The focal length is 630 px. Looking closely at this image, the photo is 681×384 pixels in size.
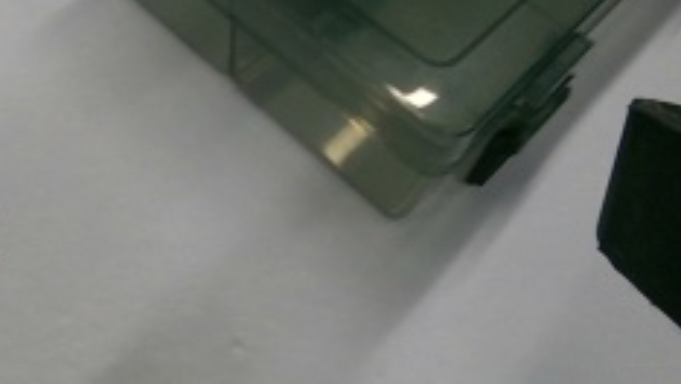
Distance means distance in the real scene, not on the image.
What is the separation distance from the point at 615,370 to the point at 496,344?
3.0 cm

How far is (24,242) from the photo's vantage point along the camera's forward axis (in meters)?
0.152

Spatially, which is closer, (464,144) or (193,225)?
(464,144)

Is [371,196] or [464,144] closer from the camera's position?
[464,144]

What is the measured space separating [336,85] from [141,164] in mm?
61

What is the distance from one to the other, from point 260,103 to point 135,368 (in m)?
0.080

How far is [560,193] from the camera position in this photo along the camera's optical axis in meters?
0.187

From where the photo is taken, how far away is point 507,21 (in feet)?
0.491

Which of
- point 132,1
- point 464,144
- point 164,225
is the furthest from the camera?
point 132,1

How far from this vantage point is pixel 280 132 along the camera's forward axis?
18.1cm

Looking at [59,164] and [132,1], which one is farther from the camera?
[132,1]

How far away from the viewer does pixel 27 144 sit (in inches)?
6.48

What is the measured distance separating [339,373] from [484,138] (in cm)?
6.5

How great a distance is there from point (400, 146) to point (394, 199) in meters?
0.028

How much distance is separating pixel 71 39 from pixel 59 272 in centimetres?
7.6

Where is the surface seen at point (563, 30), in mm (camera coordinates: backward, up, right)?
(-152, 37, 50)

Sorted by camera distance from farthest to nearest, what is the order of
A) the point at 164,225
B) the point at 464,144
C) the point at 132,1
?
the point at 132,1
the point at 164,225
the point at 464,144

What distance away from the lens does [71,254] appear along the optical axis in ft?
0.501

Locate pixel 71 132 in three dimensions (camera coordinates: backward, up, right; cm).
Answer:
(-16.9, 1.7, -7.6)

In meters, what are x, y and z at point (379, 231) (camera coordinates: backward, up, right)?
(-0.172, -0.010, 0.010)

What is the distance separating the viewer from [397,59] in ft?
0.459

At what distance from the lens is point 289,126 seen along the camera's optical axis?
17.8 centimetres

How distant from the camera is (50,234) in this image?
15.4 centimetres
